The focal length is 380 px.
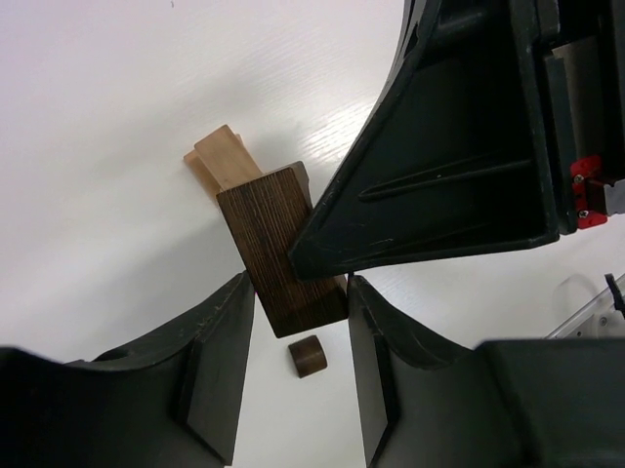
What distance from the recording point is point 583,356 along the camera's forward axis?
33mm

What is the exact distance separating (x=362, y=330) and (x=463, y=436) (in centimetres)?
5.2

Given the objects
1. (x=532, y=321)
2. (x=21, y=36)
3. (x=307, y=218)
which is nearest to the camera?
(x=307, y=218)

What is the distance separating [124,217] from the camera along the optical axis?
332mm

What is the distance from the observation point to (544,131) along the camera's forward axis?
95 mm

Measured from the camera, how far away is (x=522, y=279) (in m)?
0.437

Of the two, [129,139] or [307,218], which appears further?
[129,139]

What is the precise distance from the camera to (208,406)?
0.266ft

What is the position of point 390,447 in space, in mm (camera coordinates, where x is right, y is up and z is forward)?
(14, -40, 71)

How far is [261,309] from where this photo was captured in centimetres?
36.5

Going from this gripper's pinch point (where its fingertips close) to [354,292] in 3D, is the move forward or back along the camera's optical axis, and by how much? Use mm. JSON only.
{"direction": "back", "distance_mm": 24}

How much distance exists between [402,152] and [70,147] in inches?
12.43

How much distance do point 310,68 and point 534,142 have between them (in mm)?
311

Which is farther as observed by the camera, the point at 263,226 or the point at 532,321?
the point at 532,321

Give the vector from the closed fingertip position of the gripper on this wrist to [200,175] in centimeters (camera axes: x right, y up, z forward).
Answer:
(-9.6, 7.0, 19.0)

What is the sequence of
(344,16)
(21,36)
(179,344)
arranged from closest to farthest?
(179,344), (21,36), (344,16)

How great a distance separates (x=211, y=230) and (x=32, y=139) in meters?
0.162

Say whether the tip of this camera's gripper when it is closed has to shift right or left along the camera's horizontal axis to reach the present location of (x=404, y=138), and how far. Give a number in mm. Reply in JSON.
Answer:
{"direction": "right", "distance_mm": 33}

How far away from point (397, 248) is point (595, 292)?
467 mm

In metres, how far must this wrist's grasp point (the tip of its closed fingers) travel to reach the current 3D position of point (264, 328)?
0.232

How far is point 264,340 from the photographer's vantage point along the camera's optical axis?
366 mm

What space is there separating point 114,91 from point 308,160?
0.179 m

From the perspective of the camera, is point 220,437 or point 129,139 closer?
point 220,437

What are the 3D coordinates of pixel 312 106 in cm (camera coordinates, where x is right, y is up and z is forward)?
(-0.3, 12.4, 37.0)

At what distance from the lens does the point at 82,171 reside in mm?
323

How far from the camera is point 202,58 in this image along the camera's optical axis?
344 mm

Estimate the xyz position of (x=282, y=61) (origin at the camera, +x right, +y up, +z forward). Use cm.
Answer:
(-3.2, 16.4, 36.1)
